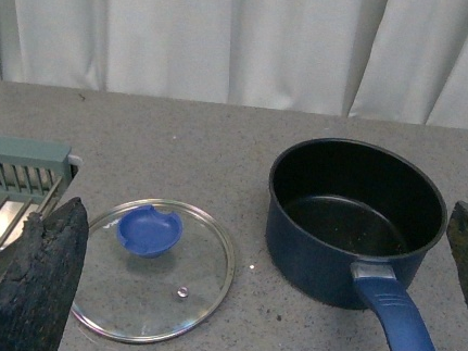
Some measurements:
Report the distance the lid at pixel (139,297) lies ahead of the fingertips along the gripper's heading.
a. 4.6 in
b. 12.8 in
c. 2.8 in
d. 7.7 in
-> d
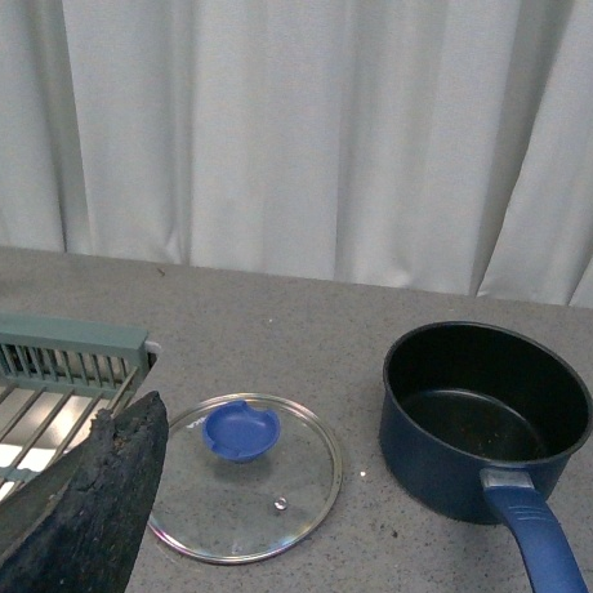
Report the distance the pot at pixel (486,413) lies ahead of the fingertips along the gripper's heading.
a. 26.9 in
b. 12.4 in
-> b
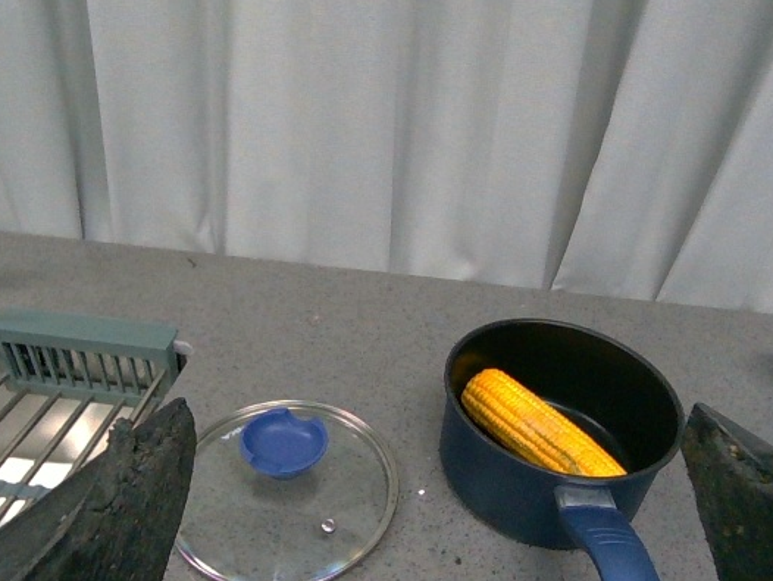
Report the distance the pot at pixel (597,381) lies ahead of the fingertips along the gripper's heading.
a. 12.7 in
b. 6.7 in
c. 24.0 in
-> a
